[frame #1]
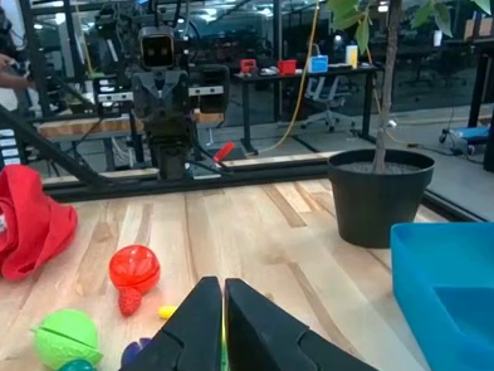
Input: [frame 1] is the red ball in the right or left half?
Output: left
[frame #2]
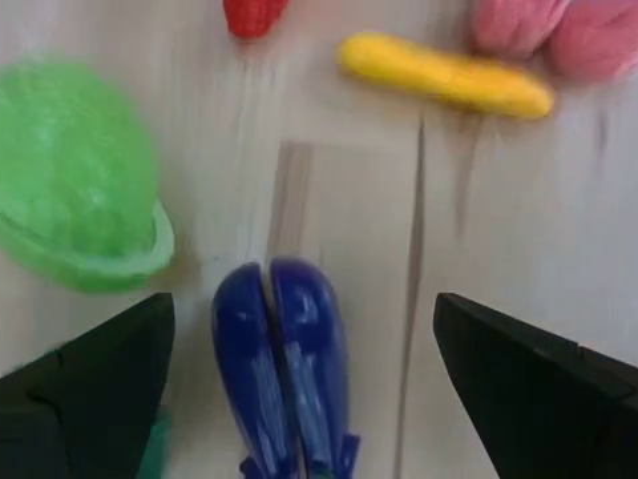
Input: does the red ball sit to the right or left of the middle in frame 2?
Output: right
